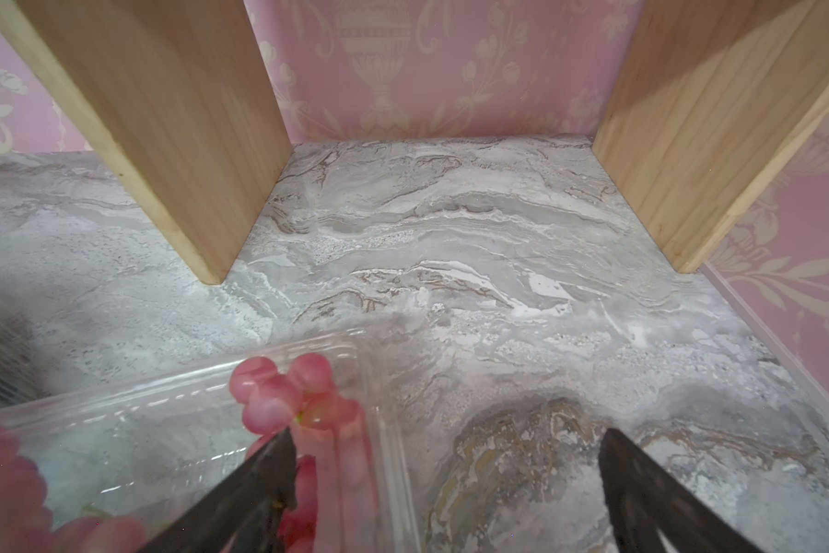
tool tip to the container @ (130, 448) along axis	4.7cm.
the container @ (130, 448) left/right of gripper	Left.
